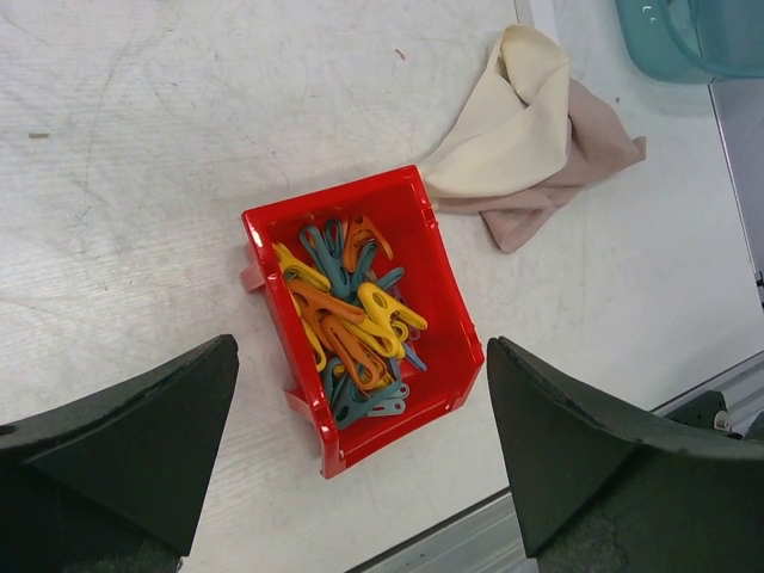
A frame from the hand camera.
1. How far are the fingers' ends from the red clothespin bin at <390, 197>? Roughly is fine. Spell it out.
Nineteen centimetres.
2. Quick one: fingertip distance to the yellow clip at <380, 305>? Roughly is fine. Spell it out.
Eighteen centimetres.
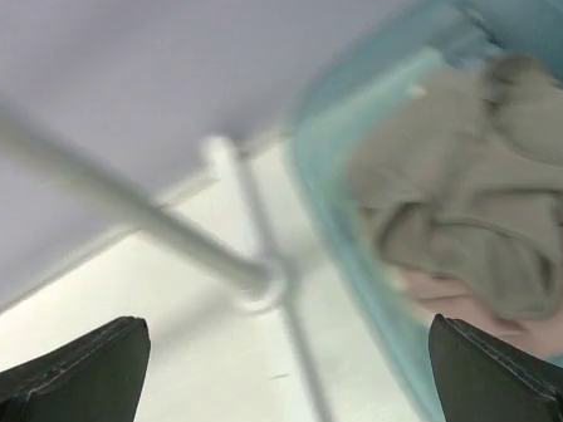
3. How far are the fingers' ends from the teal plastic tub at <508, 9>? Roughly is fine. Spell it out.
Thirty-nine centimetres.
